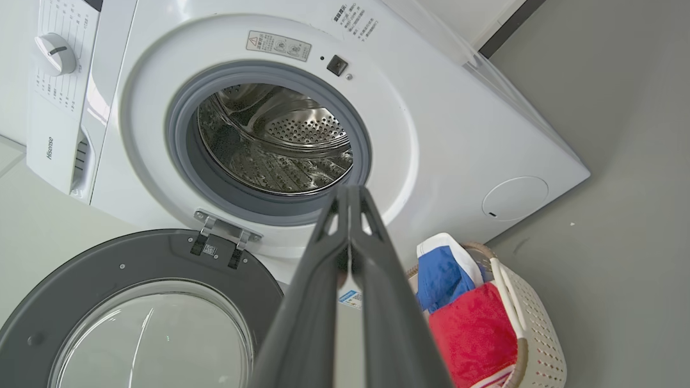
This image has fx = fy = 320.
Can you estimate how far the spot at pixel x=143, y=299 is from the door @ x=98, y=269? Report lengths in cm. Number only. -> 8.7
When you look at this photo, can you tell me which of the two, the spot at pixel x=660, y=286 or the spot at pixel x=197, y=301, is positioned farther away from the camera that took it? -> spot at pixel x=197, y=301
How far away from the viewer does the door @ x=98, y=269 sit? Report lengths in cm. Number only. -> 51.2
